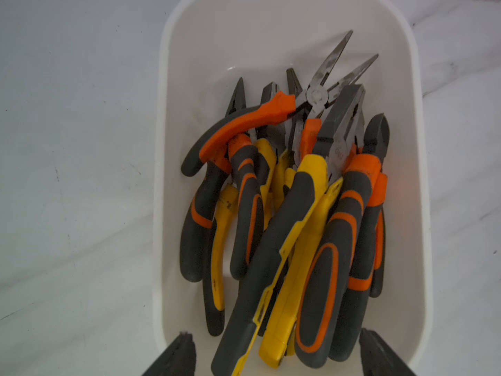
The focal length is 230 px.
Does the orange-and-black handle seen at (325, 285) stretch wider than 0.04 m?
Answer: No.
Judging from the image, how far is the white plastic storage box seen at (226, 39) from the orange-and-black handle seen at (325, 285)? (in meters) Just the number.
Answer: 0.184
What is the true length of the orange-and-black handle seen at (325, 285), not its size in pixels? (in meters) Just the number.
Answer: 0.118
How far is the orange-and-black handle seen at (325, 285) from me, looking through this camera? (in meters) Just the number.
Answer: 0.125
